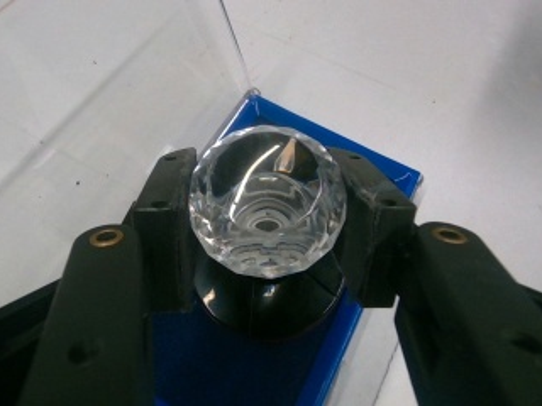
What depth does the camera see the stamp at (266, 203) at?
8.0 centimeters

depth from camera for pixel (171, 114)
18.1 centimeters

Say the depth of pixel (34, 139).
16.6 centimeters

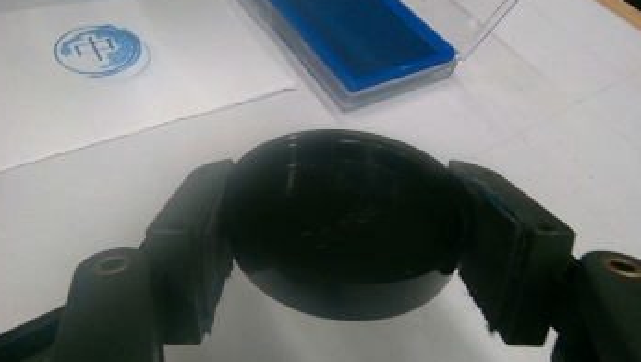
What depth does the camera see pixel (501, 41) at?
29.8 centimeters

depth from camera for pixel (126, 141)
17.8 centimeters

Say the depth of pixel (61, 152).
16.8 centimeters

